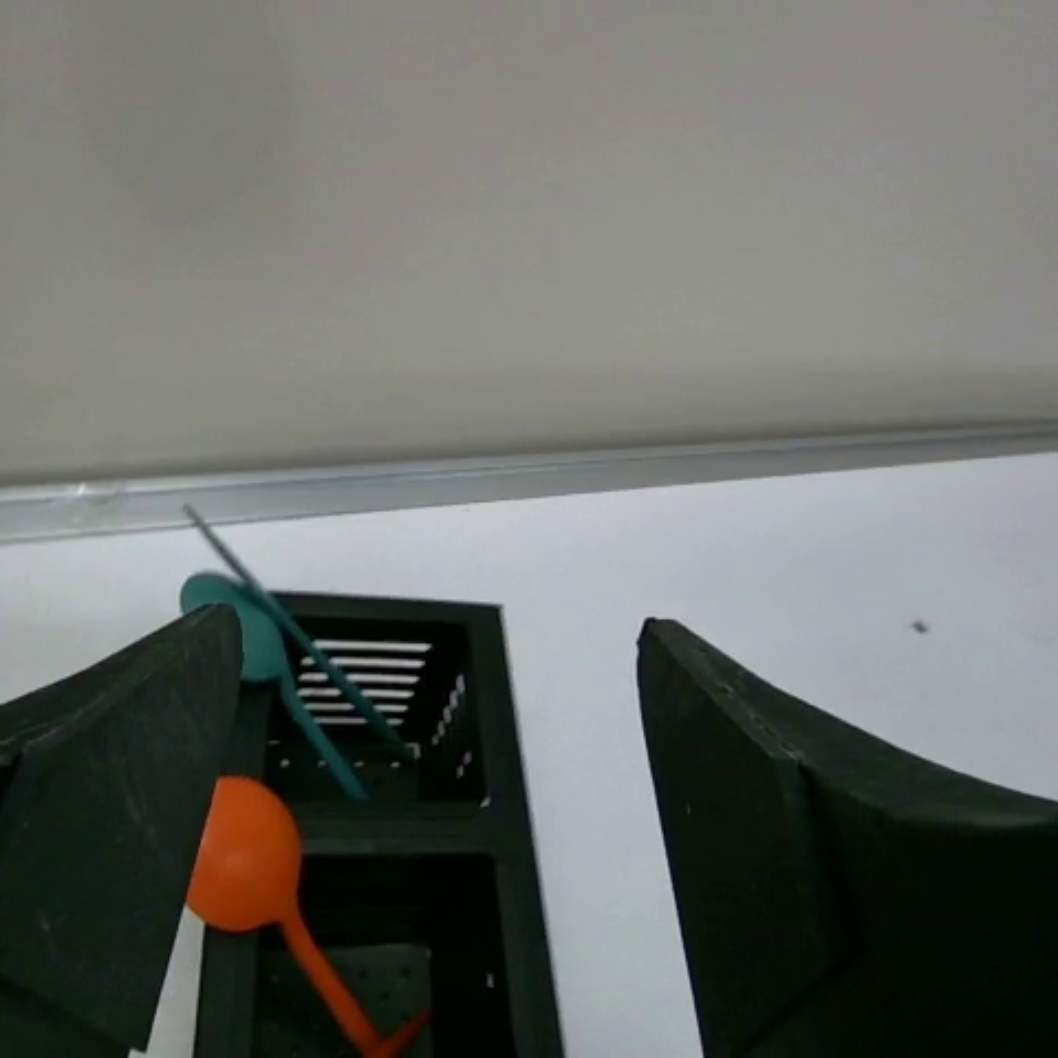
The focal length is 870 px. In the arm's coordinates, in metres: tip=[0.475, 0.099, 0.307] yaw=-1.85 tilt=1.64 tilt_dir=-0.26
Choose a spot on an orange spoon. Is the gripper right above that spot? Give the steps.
Orange spoon: pixel (252, 847)
Going straight down, the gripper lands at: (341, 963)
Error right in the picture ≈ -0.032 m
Error up in the picture ≈ 0.016 m
Picture right, in the arm's axes = (cos(yaw), sin(yaw)) = (cos(-1.85), sin(-1.85)) = (-0.276, -0.961)
Picture up, in the arm's axes = (-sin(yaw), cos(yaw)) = (0.961, -0.276)
Move = error right × picture right + error up × picture up = -0.032 × (-0.276, -0.961) + 0.016 × (0.961, -0.276) = (0.024, 0.026) m
New position = tip + move = (0.475, 0.099) + (0.024, 0.026) = (0.499, 0.125) m
Length of the move = √(0.024² + 0.026²) = 0.035 m
Lined up (within 0.02 m)? 0.035 ≥ 0.02, so no
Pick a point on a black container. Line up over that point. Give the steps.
Black container: pixel (422, 904)
Going straight down, the gripper lands at: (341, 963)
Error right in the picture ≈ 0.030 m
Error up in the picture ≈ 0.035 m
Picture right, in the arm's axes = (cos(yaw), sin(yaw)) = (cos(-1.85), sin(-1.85)) = (-0.276, -0.961)
Picture up, in the arm's axes = (-sin(yaw), cos(yaw)) = (0.961, -0.276)
Move = error right × picture right + error up × picture up = 0.030 × (-0.276, -0.961) + 0.035 × (0.961, -0.276) = (0.025, -0.038) m
New position = tip + move = (0.475, 0.099) + (0.025, -0.038) = (0.500, 0.061) m
Length of the move = √(0.025² + (-0.038)²) = 0.045 m
Lined up to begin with (within 0.02 m)? 0.045 ≥ 0.02, so no
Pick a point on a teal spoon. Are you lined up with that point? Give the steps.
Teal spoon: pixel (265, 655)
Going straight down, the gripper lands at: (341, 963)
Error right in the picture ≈ -0.040 m
Error up in the picture ≈ 0.085 m
Picture right, in the arm's axes = (cos(yaw), sin(yaw)) = (cos(-1.85), sin(-1.85)) = (-0.276, -0.961)
Picture up, in the arm's axes = (-sin(yaw), cos(yaw)) = (0.961, -0.276)
Move = error right × picture right + error up × picture up = -0.040 × (-0.276, -0.961) + 0.085 × (0.961, -0.276) = (0.093, 0.015) m
New position = tip + move = (0.475, 0.099) + (0.093, 0.015) = (0.568, 0.114) m
Length of the move = √(0.093² + 0.015²) = 0.094 m
Lined up (within 0.02 m)? 0.094 ≥ 0.02, so no
